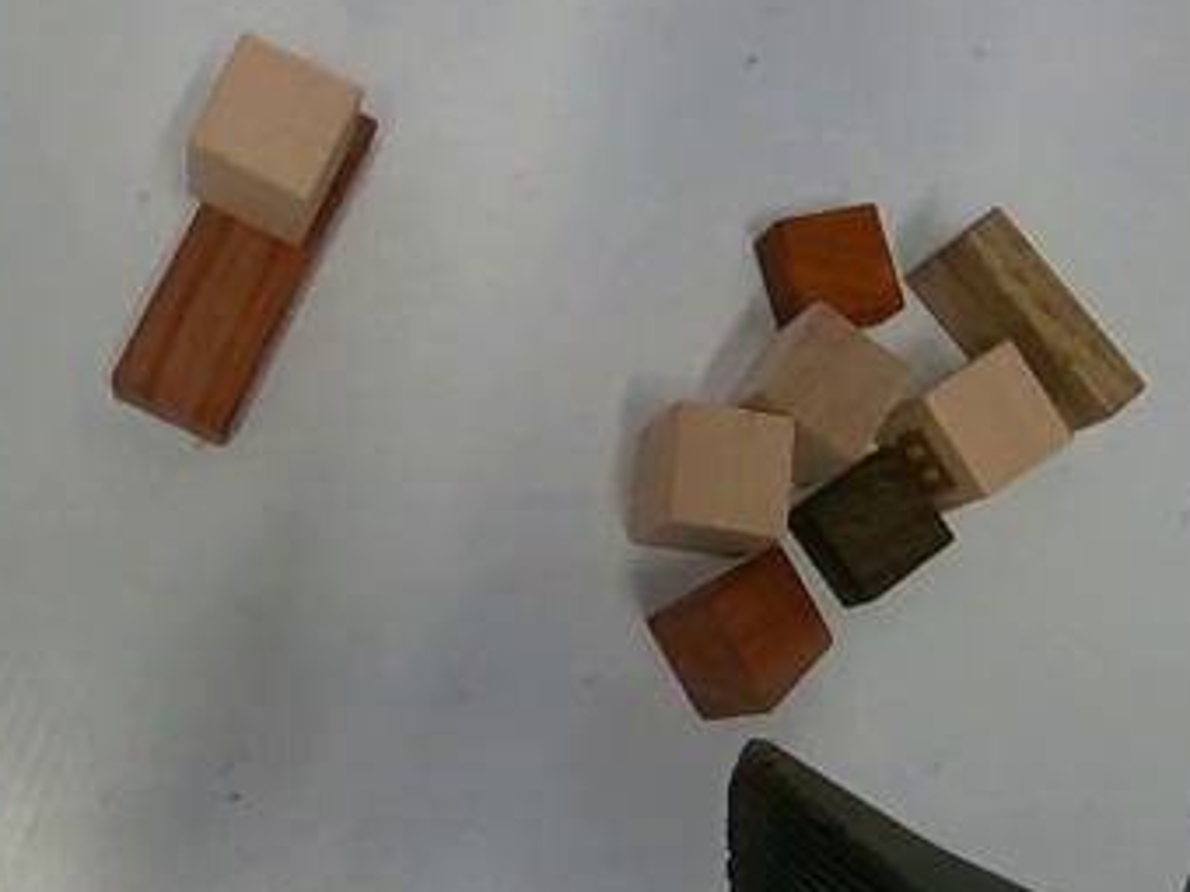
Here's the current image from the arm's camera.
Prompt: If this image loads line by line from the top down, which of the reddish block at pixel <740, 638> or the light tan cube at pixel <274, 131> appears on screen first?
Response: the light tan cube

Prompt: Scanning this photo from top to bottom, which of the reddish block at pixel <740, 638> or the light tan cube at pixel <274, 131> do you reach last?
Response: the reddish block

Prompt: Suppose the robot picks up the light tan cube at pixel <274, 131>, then the reddish block at pixel <740, 638>. Which way does its hand move between the picks, left or right?
Response: right

Prompt: To spot the light tan cube at pixel <274, 131> near the beginning of an edge-to-edge sweep of the photo, should the sweep begin at the left or right edge?
Response: left

